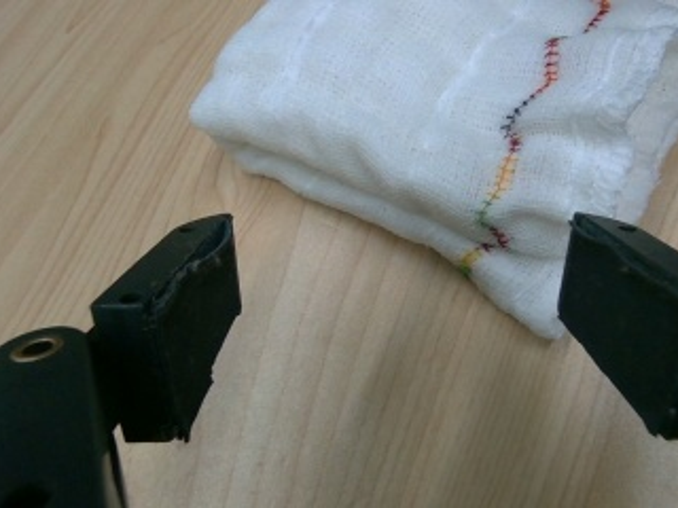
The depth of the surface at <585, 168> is 4 in.
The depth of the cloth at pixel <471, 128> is 5 in.
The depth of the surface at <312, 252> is 6 in.
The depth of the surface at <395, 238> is 6 in.
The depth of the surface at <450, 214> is 5 in.
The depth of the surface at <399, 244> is 6 in.
